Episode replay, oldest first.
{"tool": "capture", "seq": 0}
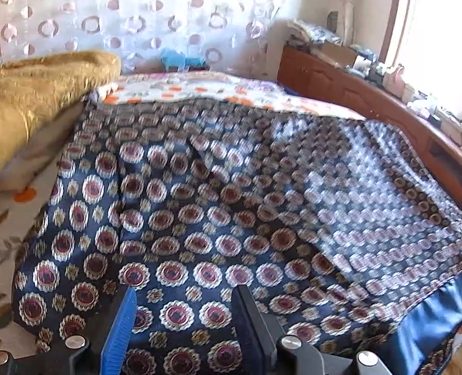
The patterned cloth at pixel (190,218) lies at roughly 168 millimeters from the camera.
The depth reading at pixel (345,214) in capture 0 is 224 millimeters.
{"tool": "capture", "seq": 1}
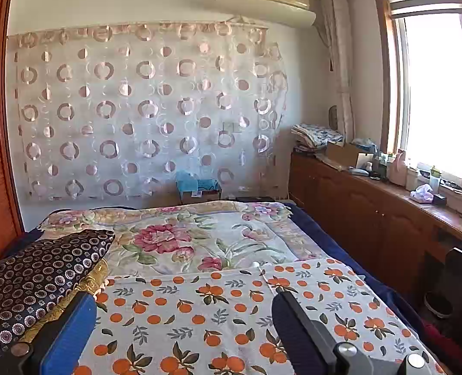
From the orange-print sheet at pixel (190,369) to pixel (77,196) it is 1934 millimeters.
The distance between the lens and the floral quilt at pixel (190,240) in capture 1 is 1140 millimeters.
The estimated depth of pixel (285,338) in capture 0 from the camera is 76 millimeters.
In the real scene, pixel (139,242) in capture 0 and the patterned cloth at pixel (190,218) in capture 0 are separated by 37 millimeters, point to point.
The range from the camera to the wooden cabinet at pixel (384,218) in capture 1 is 1444 millimeters.
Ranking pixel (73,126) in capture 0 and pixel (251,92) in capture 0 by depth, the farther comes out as pixel (251,92) in capture 0.
